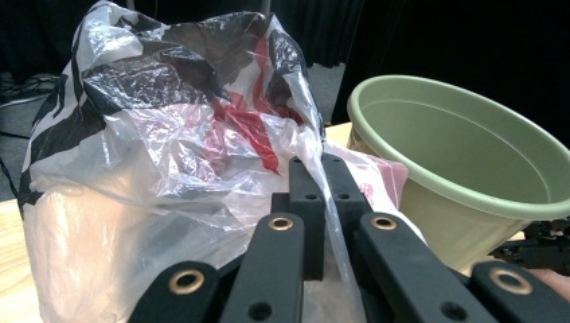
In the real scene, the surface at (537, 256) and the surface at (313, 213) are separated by 40.4 centimeters, point to point.
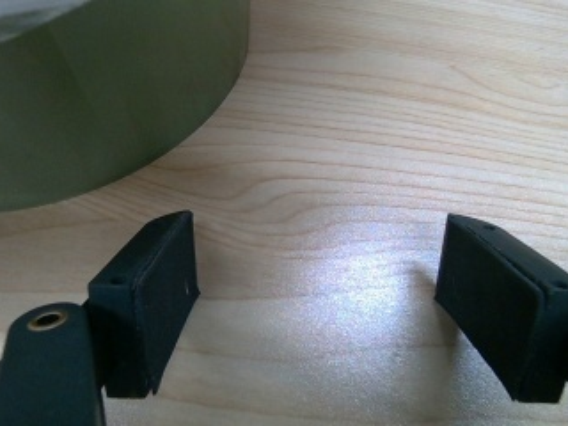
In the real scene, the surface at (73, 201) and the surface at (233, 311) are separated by 6.2 centimeters, point to point.
